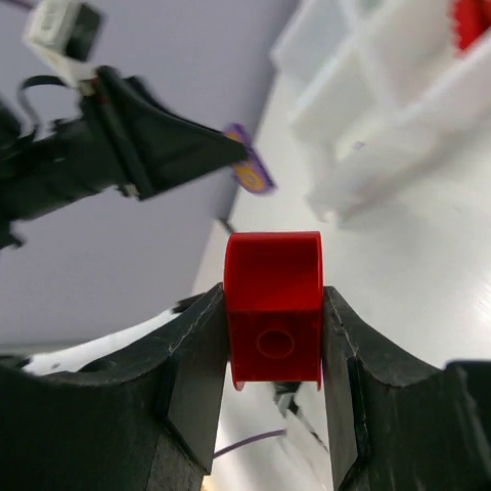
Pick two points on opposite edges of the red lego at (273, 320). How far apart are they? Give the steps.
True size ≈ 5.1 cm
Endpoints: (272, 234), (275, 381)
Size in the image = √((275 - 272)² + (381 - 234)²) = 147 px
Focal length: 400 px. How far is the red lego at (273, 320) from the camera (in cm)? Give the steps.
Distance from the camera = focal length · true size / size in the image = 400 · 5.1 / 147 = 13.9 cm
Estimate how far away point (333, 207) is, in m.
0.486
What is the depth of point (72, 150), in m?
0.303
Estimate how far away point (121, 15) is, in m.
0.580
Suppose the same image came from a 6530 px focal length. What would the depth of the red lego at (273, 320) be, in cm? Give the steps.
Distance from the camera = focal length · true size / size in the image = 6530 · 5.1 / 147 = 226.6 cm
